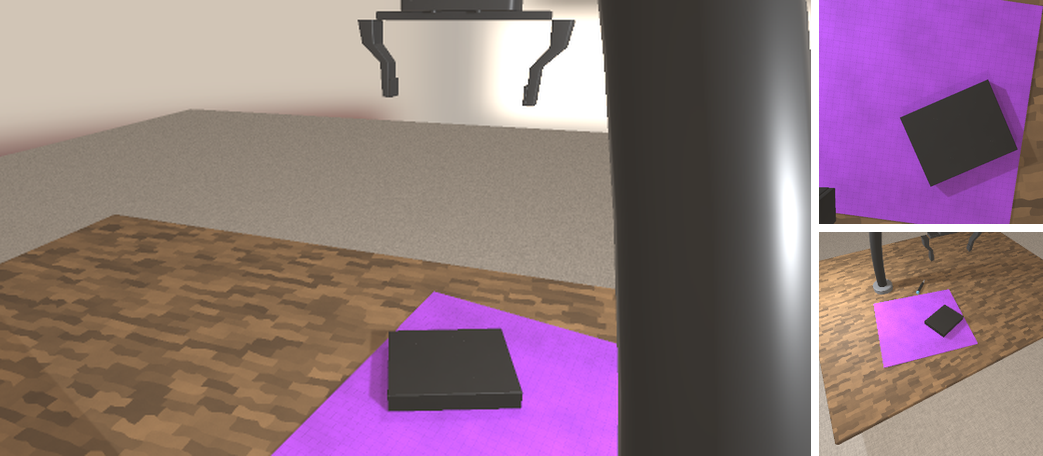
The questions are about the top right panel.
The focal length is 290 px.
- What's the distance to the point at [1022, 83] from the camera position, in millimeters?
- 394 millimeters
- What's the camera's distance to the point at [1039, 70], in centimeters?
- 39.3 centimeters
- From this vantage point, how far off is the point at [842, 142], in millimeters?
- 422 millimeters
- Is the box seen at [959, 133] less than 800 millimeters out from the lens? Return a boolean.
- true
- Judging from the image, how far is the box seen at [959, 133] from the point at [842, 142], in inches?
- 6.5 inches
